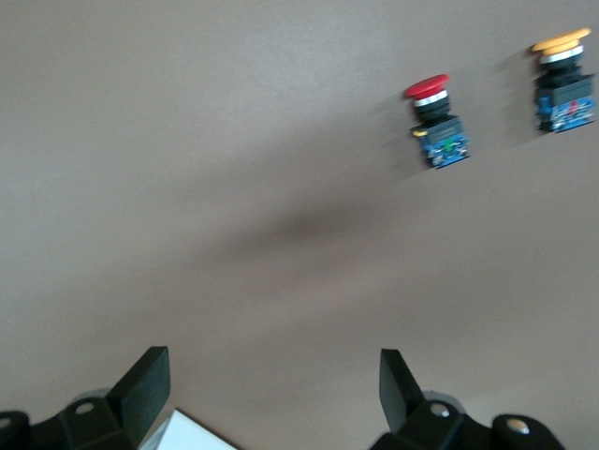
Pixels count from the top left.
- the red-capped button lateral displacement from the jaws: 12.1 cm to the right
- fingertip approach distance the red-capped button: 16.8 cm
